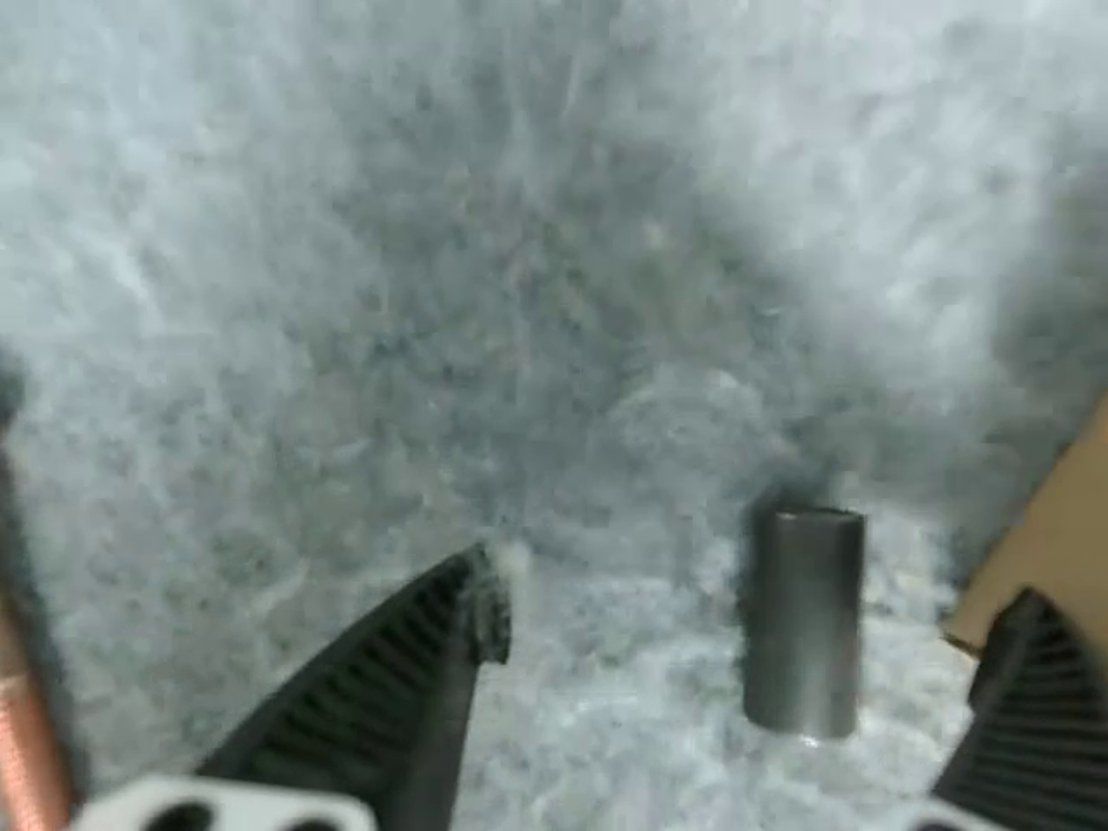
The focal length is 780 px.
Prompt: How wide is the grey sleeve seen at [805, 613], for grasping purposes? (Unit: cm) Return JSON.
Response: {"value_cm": 2.0}

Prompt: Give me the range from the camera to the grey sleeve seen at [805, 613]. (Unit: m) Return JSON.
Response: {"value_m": 0.132}

